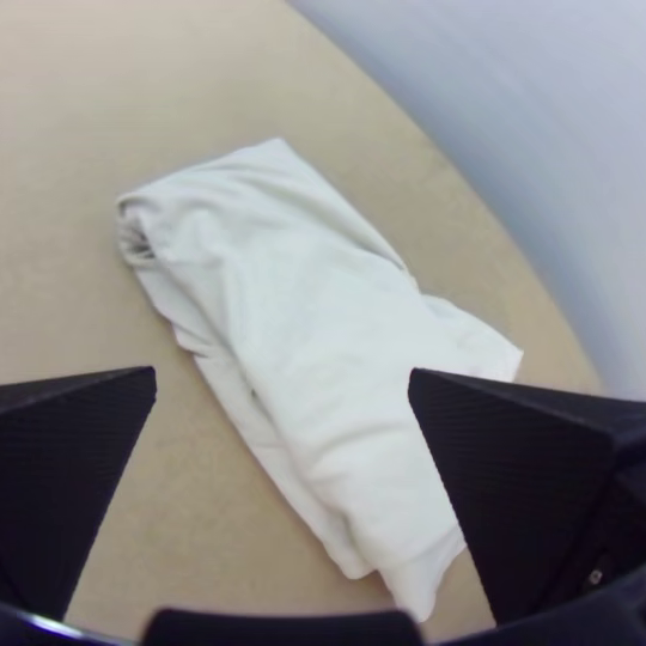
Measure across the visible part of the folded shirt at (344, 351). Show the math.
True span ≈ 13.6 cm
Opposite edges: (239, 434), (421, 293)
Apparent span = √((421 − 239)² + (434 − 293)²) = 230 px
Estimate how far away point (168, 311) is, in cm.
23.5
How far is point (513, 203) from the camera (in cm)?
39.8
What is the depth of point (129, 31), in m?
0.338
